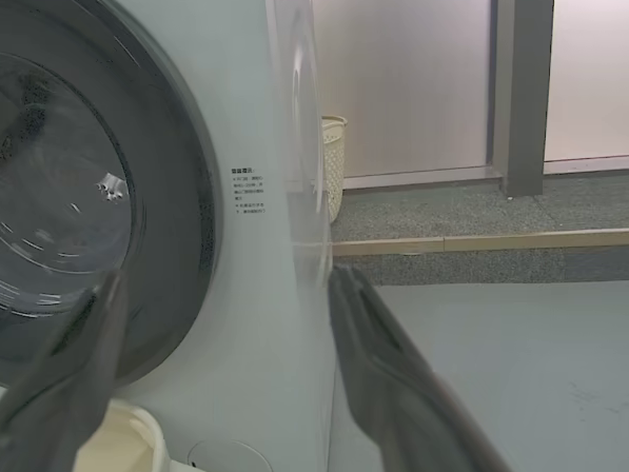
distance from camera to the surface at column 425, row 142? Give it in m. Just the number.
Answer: 1.45
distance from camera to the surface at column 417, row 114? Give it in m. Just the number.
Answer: 1.41
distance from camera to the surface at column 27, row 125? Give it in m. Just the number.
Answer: 0.54
